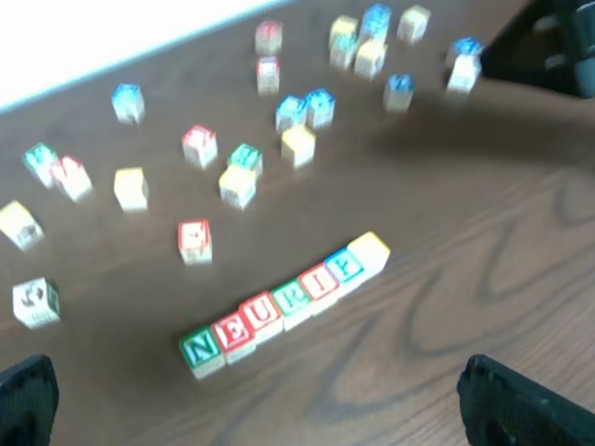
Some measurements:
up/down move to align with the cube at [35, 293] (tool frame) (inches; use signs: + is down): 5.9
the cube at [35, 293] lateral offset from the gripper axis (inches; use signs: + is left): 8.0
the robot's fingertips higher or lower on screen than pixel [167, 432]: higher
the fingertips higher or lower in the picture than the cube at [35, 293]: lower
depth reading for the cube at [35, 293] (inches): 15.2
